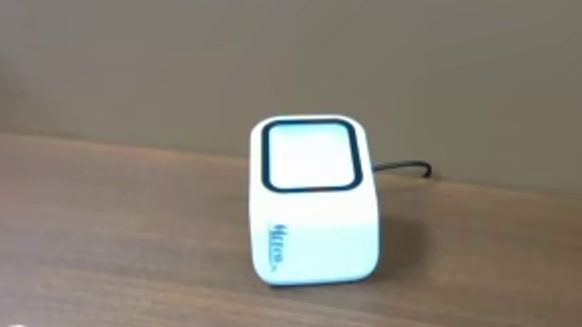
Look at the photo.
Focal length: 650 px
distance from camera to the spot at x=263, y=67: 661 mm
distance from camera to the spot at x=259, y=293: 465 mm
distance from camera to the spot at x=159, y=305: 458 mm
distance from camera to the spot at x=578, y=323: 402 mm
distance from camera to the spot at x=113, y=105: 743 mm
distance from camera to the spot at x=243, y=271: 492 mm
